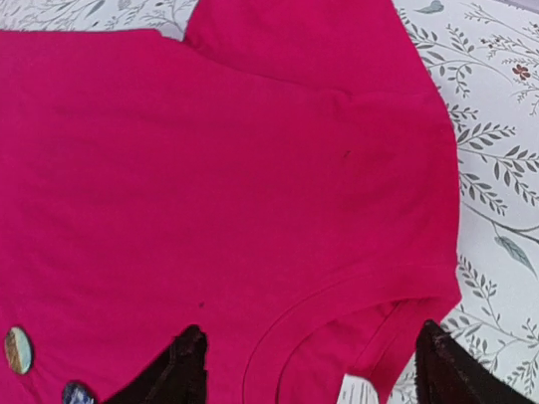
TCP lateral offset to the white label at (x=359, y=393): 3 cm to the right
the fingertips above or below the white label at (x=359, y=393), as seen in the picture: above
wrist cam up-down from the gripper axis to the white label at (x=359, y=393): 10 cm down
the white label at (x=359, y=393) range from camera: 16 cm
